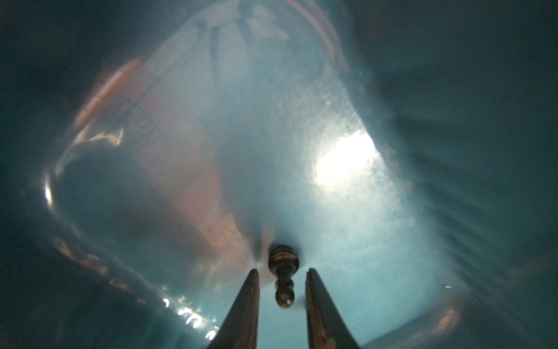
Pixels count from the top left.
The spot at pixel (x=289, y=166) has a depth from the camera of 3.1 in.
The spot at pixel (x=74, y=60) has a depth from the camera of 2.5 in.
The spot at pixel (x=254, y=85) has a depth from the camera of 2.7 in.
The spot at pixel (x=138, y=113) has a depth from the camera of 2.7 in.
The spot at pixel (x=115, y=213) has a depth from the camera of 3.3 in.
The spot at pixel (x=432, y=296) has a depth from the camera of 4.6 in.
